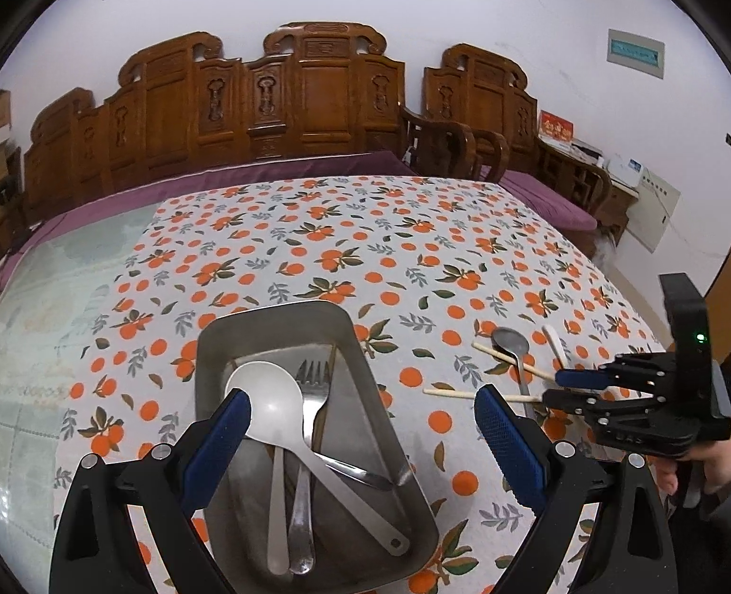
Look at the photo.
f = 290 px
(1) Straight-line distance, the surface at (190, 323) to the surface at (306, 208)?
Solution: approx. 28.7 centimeters
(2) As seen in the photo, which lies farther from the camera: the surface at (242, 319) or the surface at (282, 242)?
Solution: the surface at (282, 242)
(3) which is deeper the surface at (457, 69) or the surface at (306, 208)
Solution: the surface at (457, 69)
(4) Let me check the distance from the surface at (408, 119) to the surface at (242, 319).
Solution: approx. 114.0 centimeters
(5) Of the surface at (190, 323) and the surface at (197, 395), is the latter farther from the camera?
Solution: no
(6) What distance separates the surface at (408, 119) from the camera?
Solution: approx. 103.5 centimeters
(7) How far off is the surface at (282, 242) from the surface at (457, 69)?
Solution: approx. 133.3 centimeters
